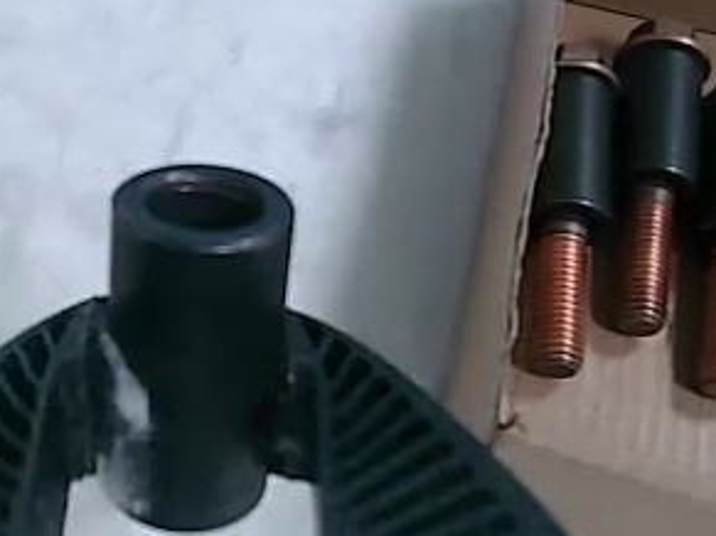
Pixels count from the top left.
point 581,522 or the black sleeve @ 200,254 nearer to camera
black sleeve @ 200,254
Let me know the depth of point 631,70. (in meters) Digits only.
0.243
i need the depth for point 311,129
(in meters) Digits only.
0.243
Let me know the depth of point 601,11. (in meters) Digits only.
0.269
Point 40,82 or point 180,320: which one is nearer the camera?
point 180,320
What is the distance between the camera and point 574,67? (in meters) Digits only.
0.235
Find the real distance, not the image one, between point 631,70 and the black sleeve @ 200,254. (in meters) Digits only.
0.155
